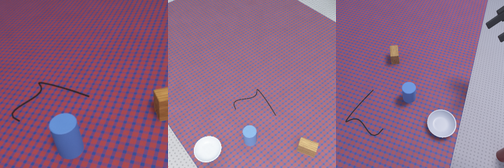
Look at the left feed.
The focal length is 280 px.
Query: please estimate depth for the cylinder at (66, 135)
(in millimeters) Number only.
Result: 427
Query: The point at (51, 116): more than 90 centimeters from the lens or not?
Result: no
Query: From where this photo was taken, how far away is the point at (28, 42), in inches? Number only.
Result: 32.6
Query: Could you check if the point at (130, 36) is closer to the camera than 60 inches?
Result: yes
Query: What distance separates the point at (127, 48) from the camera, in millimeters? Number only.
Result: 693
